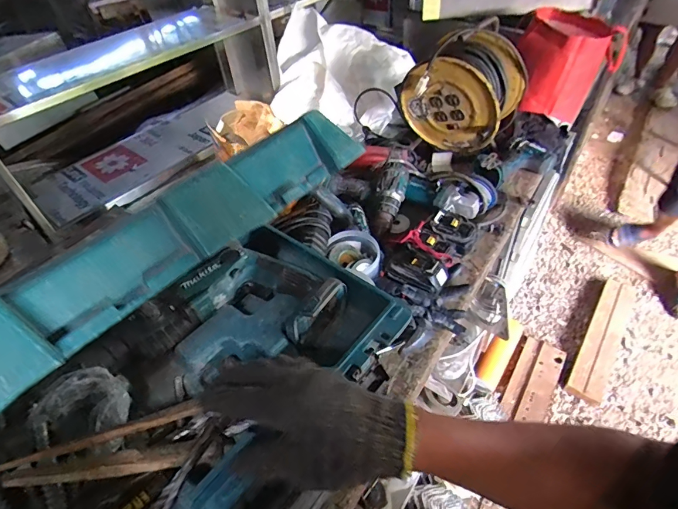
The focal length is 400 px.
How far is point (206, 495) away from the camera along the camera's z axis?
1.165ft

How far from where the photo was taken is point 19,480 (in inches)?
13.89

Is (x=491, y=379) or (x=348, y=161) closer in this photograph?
(x=348, y=161)

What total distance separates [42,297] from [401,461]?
0.28 metres

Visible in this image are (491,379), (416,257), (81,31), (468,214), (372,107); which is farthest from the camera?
(81,31)

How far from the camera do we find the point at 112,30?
1.87 metres

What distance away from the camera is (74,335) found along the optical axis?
24.7 centimetres

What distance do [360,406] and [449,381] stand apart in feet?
3.73

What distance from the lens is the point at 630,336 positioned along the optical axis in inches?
65.47

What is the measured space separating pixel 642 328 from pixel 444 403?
1033 mm

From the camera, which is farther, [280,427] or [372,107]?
[372,107]

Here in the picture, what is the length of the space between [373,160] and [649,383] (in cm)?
139.1

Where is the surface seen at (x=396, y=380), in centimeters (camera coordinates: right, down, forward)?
(9.5, 20.8, 66.7)

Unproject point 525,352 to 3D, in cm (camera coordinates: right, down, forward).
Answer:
(75.7, 39.8, 163.1)

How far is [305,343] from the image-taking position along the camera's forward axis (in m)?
0.50

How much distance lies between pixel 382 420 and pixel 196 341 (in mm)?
269

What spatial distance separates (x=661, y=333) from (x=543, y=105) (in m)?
1.24

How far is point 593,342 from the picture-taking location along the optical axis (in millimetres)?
1636

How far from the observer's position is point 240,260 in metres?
0.55

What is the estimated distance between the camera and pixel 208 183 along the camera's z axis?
0.30 m

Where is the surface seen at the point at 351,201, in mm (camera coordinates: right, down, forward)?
(30, -124, 943)

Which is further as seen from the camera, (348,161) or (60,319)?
(348,161)

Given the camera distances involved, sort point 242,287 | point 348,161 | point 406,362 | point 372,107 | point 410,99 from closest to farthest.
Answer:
point 348,161
point 242,287
point 406,362
point 410,99
point 372,107
